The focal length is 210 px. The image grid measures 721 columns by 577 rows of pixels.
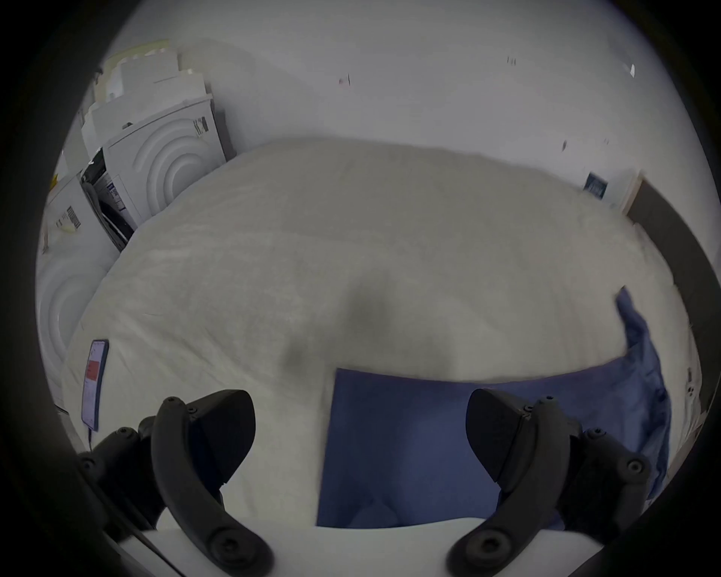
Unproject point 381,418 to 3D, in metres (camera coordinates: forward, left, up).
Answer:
(0.154, -0.017, -0.106)

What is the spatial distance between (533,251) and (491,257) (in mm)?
103

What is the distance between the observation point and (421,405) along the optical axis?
0.158 metres

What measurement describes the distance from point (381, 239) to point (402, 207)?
97 mm

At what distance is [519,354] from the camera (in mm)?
178

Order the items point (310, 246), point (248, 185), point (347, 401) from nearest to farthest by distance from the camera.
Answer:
point (347, 401), point (310, 246), point (248, 185)

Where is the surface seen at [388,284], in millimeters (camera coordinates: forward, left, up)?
(237, -31, 5)

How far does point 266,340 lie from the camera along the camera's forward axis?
0.649ft

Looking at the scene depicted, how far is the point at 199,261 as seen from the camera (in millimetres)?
271

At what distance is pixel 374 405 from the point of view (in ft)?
0.529

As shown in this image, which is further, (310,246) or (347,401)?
(310,246)

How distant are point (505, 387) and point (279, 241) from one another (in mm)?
328

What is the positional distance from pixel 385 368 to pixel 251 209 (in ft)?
1.172

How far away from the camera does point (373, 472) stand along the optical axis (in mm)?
127

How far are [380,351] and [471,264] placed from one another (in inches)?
6.65

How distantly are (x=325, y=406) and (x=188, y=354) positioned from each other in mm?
170

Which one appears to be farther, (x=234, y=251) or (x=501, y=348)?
(x=234, y=251)

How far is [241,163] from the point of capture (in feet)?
1.804

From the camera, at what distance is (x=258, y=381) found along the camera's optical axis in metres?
0.173

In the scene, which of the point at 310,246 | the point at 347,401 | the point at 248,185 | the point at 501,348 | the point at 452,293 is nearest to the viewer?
the point at 347,401

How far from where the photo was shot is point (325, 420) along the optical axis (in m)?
0.154

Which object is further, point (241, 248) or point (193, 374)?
point (241, 248)

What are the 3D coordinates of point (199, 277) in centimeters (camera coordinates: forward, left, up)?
(25.2, 23.4, 1.7)
